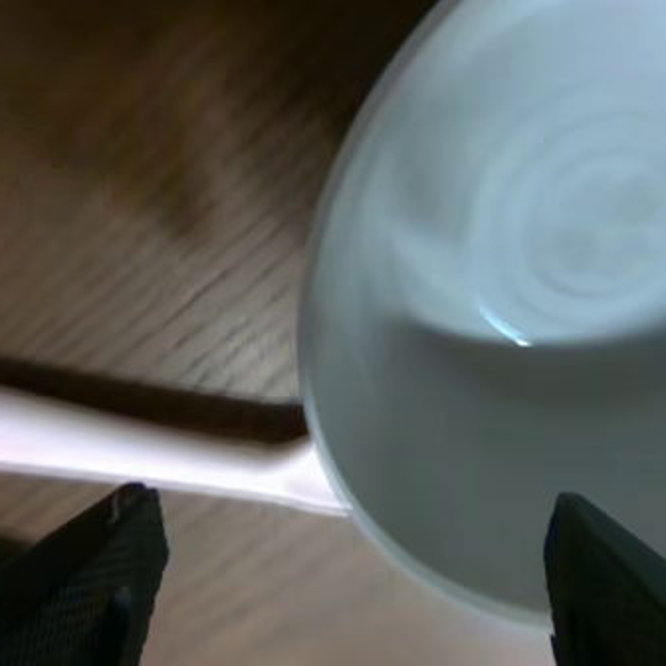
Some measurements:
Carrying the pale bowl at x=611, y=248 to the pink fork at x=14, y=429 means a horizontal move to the left in the frame.
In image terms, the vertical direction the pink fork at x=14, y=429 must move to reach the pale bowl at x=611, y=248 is up.
